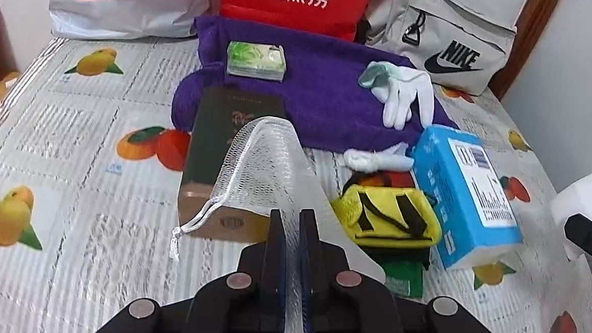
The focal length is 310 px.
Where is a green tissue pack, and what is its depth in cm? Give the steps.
Position in the image: (255, 60)
Edge pixels: (227, 57), (285, 64)
Size in the image = sqrt((285 - 227)^2 + (64 - 57)^2) = 58 px
Physical size ≈ 7.7 cm
Depth = focal length * physical size / size in the image = 310 * 7.7 / 58 = 41.2 cm
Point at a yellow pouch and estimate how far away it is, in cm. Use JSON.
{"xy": [388, 213], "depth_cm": 27.8}
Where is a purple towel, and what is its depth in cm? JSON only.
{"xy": [325, 87], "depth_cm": 43.3}
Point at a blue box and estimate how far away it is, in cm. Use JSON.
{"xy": [467, 193], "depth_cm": 27.1}
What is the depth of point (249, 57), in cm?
39.1
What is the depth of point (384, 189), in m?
0.300
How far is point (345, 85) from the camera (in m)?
0.448
